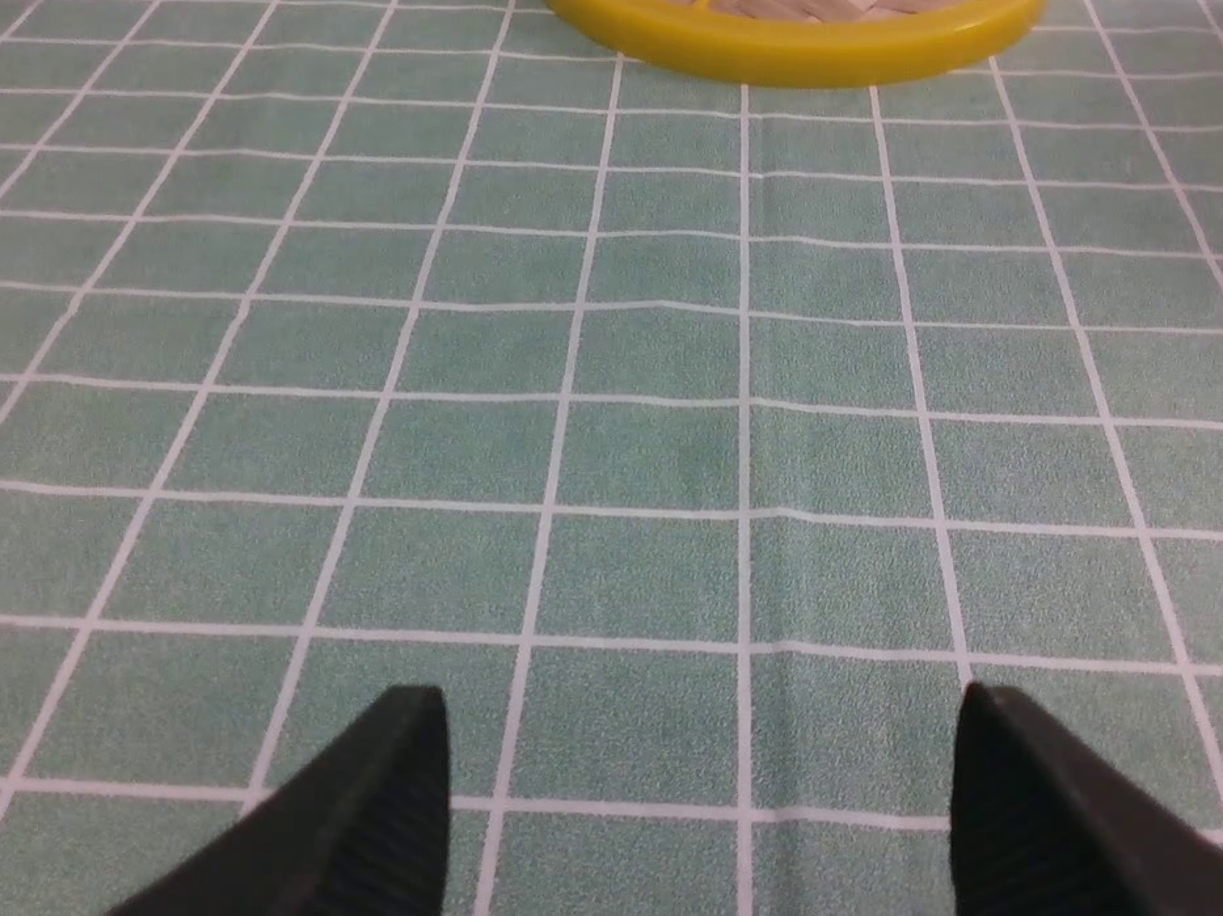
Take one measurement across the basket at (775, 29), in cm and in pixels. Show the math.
Physical size ≈ 18.1 cm
Opposite edges: (580, 30), (1028, 30)
Apparent size = 1028 - 580 = 448 px
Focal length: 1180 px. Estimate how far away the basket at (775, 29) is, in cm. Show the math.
Depth = focal length × physical size / apparent size = 1180 × 18.1 / 448 = 47.7 cm
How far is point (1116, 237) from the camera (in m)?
0.391
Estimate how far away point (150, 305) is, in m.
0.354
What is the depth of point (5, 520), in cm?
29.3
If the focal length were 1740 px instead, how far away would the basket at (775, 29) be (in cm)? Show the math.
Depth = focal length × physical size / apparent size = 1740 × 18.1 / 448 = 70.3 cm
